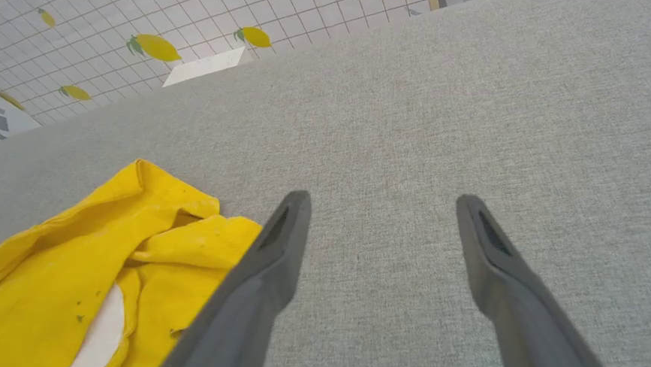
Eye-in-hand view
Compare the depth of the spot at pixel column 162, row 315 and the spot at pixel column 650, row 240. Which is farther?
the spot at pixel column 162, row 315
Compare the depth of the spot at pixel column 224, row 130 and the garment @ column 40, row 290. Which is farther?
the spot at pixel column 224, row 130
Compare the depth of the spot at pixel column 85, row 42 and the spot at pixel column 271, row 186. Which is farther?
the spot at pixel column 85, row 42
